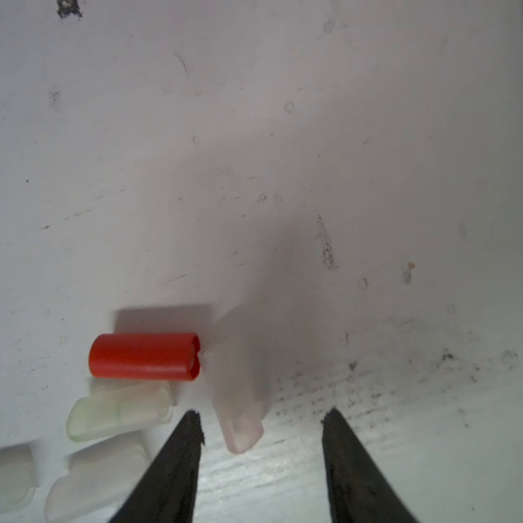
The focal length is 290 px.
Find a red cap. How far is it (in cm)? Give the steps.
Position in the image: (126, 356)
Opposite edges: (89, 357), (197, 357)
Apparent span = 197 - 89 = 108 px
Physical span ≈ 4.0 cm
Depth = focal length × physical span / apparent span = 290 × 4.0 / 108 = 10.7 cm
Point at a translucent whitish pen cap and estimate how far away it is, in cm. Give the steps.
Position in the image: (129, 409)
Opposite edges: (113, 390), (123, 433)
Apparent span = √((123 - 113)² + (433 - 390)²) = 44 px
Physical span ≈ 1.7 cm
Depth = focal length × physical span / apparent span = 290 × 1.7 / 44 = 11.2 cm
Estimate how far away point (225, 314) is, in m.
0.120
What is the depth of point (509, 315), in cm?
11.3
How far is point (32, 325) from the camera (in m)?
0.124
